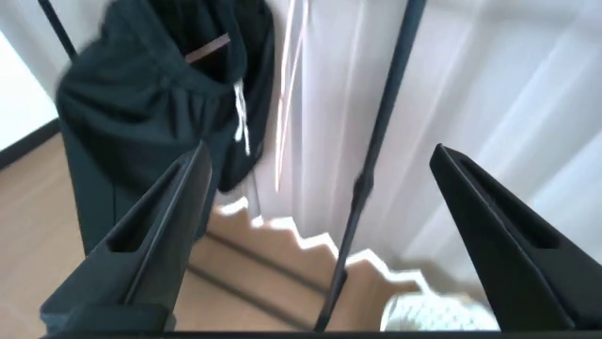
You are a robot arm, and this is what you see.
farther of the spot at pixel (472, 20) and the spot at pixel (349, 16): the spot at pixel (349, 16)
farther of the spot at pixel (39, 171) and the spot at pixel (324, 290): the spot at pixel (39, 171)
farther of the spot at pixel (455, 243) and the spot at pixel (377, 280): the spot at pixel (377, 280)
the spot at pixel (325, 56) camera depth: 74.4 centimeters
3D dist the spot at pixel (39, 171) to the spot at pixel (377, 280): 186.7 centimeters
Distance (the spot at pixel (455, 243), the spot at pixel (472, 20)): 73.2 centimeters
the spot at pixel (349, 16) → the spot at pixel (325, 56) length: 11.7 centimeters
